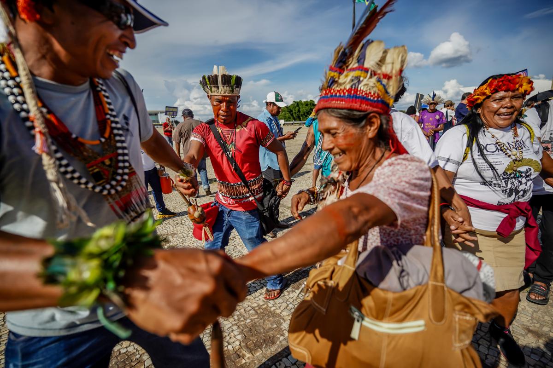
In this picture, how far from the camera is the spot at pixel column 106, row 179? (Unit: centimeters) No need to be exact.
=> The camera is 96 centimeters from the spot at pixel column 106, row 179.
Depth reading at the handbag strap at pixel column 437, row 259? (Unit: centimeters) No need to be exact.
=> The camera is 91 centimeters from the handbag strap at pixel column 437, row 259.
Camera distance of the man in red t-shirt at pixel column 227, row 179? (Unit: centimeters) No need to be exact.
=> Close to 195 centimeters.
